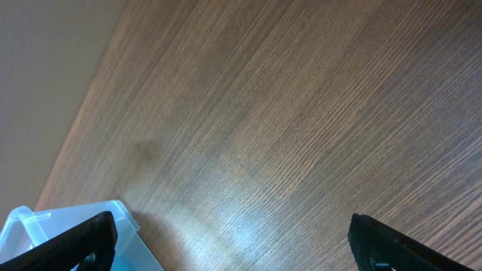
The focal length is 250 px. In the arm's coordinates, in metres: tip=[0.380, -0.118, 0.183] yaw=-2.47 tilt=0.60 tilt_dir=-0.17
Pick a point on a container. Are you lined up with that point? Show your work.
Container: at (32, 226)
Spot straight below the gripper: (312, 167)
Offset right in the image ≈ -0.300 m
Offset up in the image ≈ -0.074 m
Image right, in the arm's axes = (cos(yaw), sin(yaw)) = (cos(-2.47), sin(-2.47)) = (-0.783, -0.622)
Image up, in the arm's axes = (-sin(yaw), cos(yaw)) = (0.622, -0.783)
Move = offset right × image right + offset up × image up = -0.300 × (-0.783, -0.622) + (-0.074) × (0.622, -0.783) = (0.189, 0.245) m
New position = tip + move = (0.380, -0.118) + (0.189, 0.245) = (0.569, 0.127) m
Distance to move = √(0.189² + 0.245²) = 0.309 m
Lined up (within 0.02 m)? 0.309 ≥ 0.02, so no
